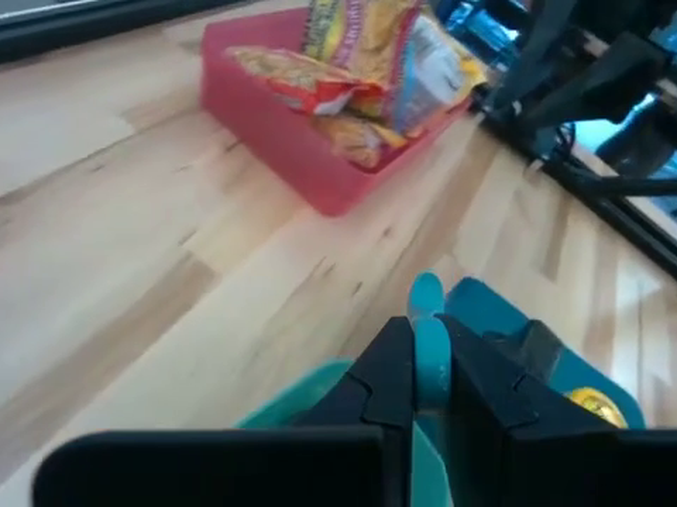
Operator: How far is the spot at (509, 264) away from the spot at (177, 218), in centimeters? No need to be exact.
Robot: approximately 34 cm
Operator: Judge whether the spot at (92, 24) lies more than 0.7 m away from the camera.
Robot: no
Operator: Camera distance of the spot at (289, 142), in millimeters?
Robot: approximately 380 mm
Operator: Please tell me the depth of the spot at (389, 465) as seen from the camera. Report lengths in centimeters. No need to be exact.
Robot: approximately 4 cm
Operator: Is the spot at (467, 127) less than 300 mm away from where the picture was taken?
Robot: no
